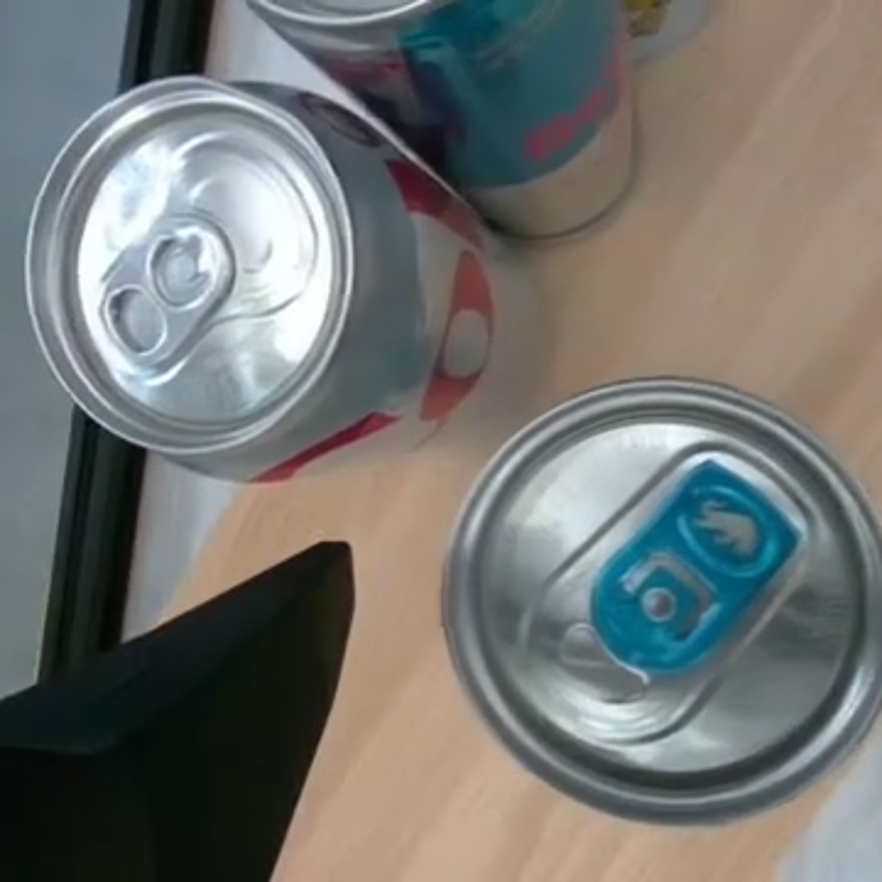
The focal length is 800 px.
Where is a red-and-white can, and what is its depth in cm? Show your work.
Position in the image: (275, 290)
Opposite edges: (228, 87), (319, 466)
Apparent size = √((319 - 228)² + (466 - 87)²) = 390 px
Real size ≈ 5.6 cm
Depth = focal length · real size / apparent size = 800 · 5.6 / 390 = 11.5 cm
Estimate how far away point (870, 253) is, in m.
0.206
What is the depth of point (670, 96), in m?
0.216
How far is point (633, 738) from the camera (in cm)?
8.7
